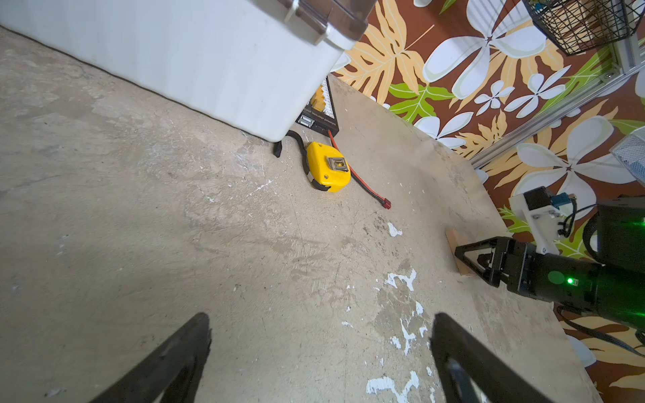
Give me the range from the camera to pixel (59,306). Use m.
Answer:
0.120
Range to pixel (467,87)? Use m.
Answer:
0.580
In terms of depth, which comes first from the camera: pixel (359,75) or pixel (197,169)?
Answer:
pixel (197,169)
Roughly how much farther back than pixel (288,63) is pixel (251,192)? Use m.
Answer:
0.036
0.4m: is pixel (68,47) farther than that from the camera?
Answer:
No.
